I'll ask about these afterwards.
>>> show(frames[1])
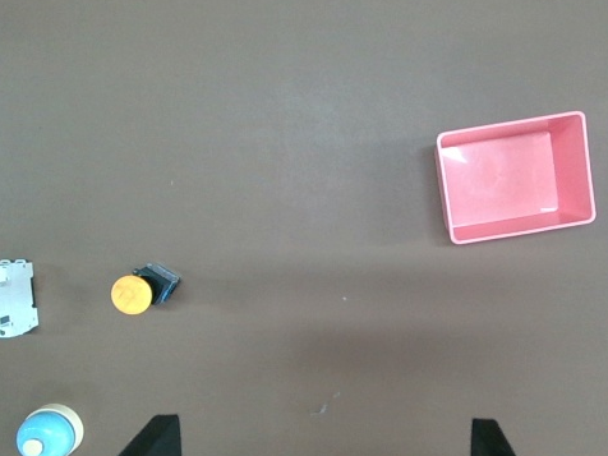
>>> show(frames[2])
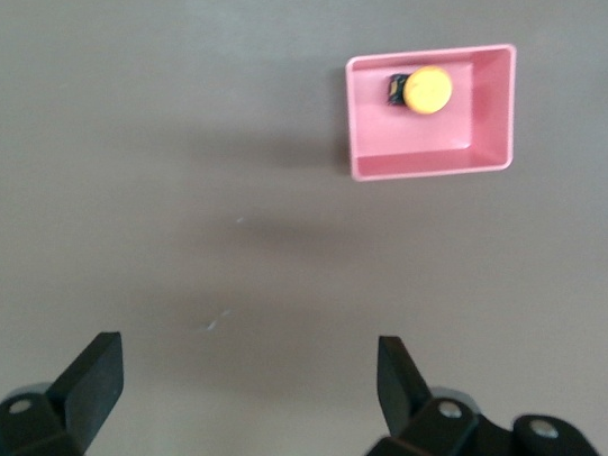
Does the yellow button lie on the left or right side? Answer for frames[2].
right
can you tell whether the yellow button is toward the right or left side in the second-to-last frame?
left
